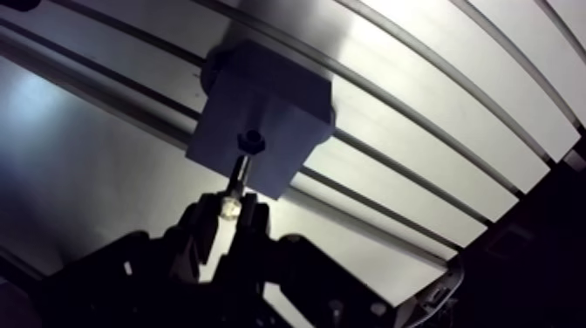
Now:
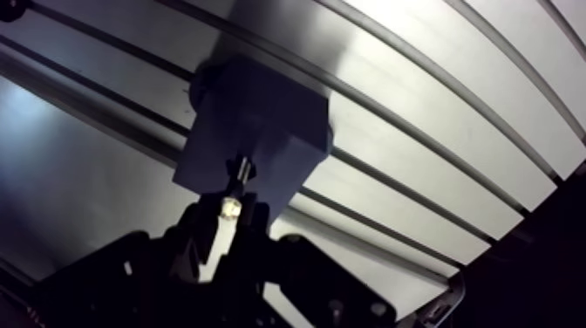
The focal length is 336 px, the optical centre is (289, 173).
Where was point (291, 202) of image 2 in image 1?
[293, 182]
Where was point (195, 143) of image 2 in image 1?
[207, 122]
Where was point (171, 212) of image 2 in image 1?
[179, 194]
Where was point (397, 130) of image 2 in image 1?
[394, 112]
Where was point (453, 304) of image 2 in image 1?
[452, 287]
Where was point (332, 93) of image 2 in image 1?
[334, 77]
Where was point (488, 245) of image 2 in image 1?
[485, 227]
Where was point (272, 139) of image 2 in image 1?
[279, 114]
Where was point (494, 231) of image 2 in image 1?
[491, 213]
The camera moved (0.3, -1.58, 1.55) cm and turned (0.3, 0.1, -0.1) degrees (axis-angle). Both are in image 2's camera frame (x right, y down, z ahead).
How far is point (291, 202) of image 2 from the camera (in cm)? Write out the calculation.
In image 1: (293, 182)
Lens distortion: small
Without the rotation = (293, 182) rotated by (-0.3, -0.1, 0.1) degrees = (292, 184)
Disparity in y = 184 - 202 = -18 px
Pixels from centre = 184 - 173 = 11 px
Depth = (focal length * move down - pixels from centre * move ahead) / disparity = (336 * (-1.58) - 11 * 1.55) / (-18) = (-530.88 - 17.05) / (-18) = -547.93 / (-18) = 30.4 cm
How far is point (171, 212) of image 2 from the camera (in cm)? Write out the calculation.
In image 1: (179, 194)
Lens distortion: too large to triangulate
Depth ~ 32.0 cm
